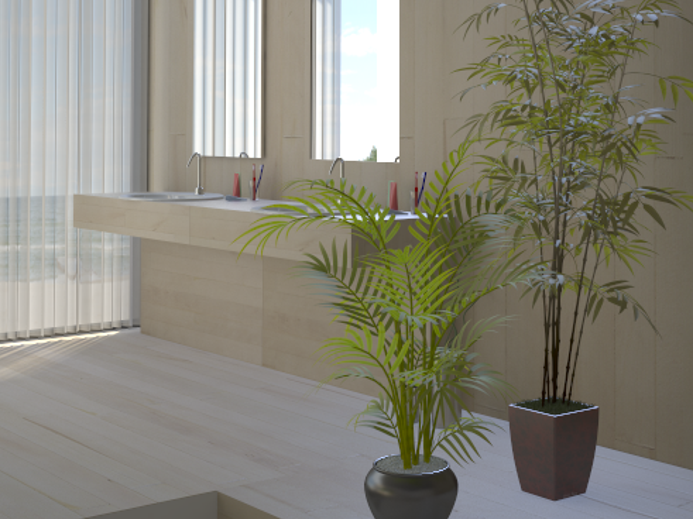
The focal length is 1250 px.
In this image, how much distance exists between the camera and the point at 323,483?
4.10 m

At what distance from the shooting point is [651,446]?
435cm

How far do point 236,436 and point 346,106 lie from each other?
1658 mm

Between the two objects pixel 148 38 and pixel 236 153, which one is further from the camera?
pixel 148 38

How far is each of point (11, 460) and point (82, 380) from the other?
1343mm

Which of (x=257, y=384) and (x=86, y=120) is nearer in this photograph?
(x=257, y=384)

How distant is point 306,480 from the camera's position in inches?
163

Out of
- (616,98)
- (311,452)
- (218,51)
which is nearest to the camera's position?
(616,98)

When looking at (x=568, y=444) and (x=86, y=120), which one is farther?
(x=86, y=120)

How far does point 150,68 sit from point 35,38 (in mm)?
720

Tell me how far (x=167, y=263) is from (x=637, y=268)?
3070mm

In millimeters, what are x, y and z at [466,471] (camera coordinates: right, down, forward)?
(397, 692, 4218)

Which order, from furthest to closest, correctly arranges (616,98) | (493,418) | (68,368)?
1. (68,368)
2. (493,418)
3. (616,98)

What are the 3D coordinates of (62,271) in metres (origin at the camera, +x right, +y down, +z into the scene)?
(-1.50, 0.06, 6.75)

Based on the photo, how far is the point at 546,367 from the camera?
3895 millimetres

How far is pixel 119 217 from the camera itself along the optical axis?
246 inches

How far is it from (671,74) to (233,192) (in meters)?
2.57

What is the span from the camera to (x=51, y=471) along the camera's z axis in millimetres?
4252

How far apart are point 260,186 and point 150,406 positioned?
1.43m

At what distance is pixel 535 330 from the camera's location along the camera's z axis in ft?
15.6

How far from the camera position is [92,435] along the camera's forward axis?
474 cm

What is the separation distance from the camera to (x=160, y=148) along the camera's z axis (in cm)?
698

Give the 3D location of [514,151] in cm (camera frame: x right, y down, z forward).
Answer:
(65, -41, 477)
